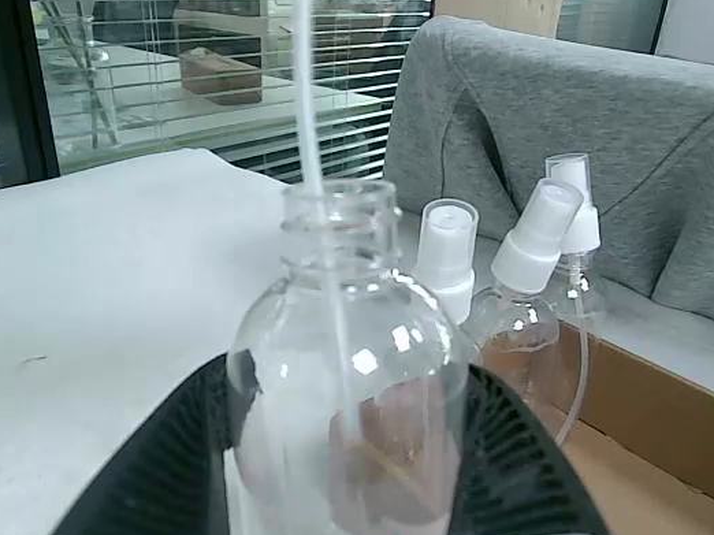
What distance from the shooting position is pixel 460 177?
1.541 ft

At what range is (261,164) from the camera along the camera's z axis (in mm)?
923

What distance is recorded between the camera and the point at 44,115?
64.3 cm

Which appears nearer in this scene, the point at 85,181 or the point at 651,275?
the point at 651,275

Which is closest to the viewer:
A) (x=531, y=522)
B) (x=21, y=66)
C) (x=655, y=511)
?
(x=531, y=522)

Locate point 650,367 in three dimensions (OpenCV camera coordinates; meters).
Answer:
(0.140, 0.048, 0.295)

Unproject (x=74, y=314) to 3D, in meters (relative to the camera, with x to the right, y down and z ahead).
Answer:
(-0.186, 0.031, 0.406)

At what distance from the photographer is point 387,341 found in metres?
0.108

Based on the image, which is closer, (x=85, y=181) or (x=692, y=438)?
(x=692, y=438)

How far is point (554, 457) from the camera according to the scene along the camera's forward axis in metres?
0.095

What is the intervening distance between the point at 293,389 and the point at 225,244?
42.8 centimetres

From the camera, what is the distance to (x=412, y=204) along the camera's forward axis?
21.96 inches

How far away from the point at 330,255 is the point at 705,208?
0.297 m

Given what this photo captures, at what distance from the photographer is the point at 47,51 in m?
0.650

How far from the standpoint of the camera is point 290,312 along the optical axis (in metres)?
0.110

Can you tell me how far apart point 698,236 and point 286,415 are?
32.5cm

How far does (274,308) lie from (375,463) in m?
0.033

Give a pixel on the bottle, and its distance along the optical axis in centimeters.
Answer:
[345, 371], 10.5 centimeters
